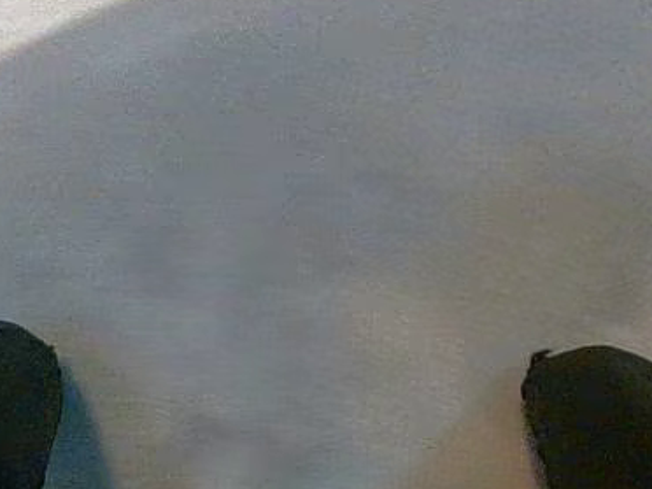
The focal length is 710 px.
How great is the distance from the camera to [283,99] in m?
0.13

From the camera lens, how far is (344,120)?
127mm

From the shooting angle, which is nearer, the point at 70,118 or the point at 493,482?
the point at 493,482

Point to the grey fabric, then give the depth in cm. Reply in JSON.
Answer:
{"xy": [258, 240], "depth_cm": 11.6}

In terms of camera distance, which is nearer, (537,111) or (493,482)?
(493,482)

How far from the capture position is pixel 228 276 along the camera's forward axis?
0.372ft

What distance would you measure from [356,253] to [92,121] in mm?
57

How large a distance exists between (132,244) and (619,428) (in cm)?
7.6

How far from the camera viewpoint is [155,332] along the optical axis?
10.8 centimetres

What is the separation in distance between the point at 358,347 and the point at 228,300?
0.02 metres

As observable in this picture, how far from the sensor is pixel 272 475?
0.10 m

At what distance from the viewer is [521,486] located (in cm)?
9.8

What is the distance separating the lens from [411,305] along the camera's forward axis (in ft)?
0.37

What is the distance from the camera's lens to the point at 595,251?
114mm

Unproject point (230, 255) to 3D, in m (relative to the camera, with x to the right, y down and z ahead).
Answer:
(-0.015, 0.002, 0.115)

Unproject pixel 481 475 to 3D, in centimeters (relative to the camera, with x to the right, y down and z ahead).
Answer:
(2.1, 3.2, 9.8)
